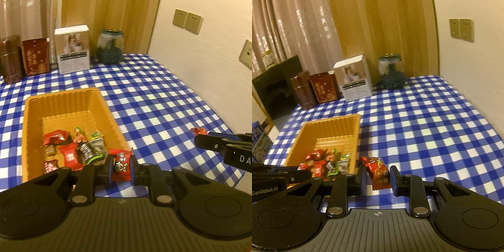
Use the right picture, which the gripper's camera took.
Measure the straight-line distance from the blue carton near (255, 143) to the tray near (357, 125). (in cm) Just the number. 86.3
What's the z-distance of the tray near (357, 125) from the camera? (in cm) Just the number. 42.7
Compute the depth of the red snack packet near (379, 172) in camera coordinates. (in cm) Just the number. 13.7
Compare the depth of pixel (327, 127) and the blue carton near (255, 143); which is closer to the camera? pixel (327, 127)
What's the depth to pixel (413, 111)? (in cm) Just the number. 53.0
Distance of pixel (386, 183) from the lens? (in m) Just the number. 0.135
